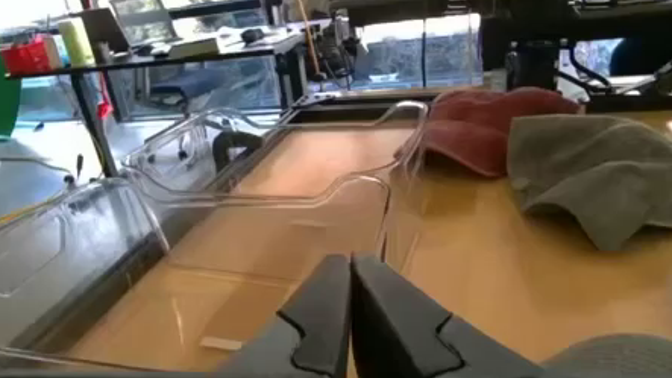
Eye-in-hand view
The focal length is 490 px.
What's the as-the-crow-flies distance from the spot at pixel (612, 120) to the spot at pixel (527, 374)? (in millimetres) Straight line: 503 millimetres.
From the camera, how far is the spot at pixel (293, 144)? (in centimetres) 73.3 centimetres, roughly.
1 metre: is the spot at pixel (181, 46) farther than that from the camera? Yes.
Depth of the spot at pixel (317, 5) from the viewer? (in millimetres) 3201 millimetres.
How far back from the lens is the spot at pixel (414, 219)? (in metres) Around 0.494 metres.
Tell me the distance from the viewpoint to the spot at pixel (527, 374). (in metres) I'd say 0.057 metres.
